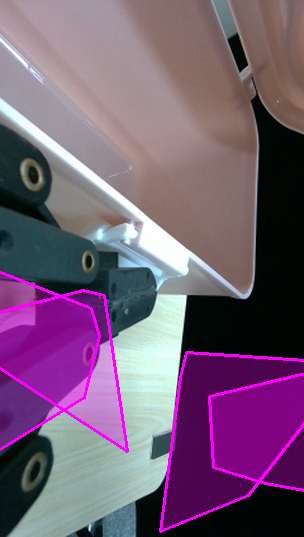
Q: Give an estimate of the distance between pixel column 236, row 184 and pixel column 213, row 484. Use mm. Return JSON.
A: {"value_mm": 769}
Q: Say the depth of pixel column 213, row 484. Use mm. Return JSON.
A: {"value_mm": 679}
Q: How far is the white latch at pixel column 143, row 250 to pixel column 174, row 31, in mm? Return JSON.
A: {"value_mm": 173}
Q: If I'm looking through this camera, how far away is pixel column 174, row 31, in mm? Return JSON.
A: {"value_mm": 172}
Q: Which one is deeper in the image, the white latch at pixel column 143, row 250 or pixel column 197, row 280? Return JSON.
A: {"value": "pixel column 197, row 280"}
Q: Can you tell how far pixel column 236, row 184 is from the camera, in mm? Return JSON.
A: {"value_mm": 219}
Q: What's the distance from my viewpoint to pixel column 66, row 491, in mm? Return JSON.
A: {"value_mm": 204}
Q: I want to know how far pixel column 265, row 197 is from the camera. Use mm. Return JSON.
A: {"value_mm": 859}
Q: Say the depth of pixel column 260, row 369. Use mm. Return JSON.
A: {"value_mm": 702}
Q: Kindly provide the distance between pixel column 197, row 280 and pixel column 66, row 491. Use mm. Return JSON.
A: {"value_mm": 195}
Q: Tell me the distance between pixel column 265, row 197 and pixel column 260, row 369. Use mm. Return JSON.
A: {"value_mm": 513}
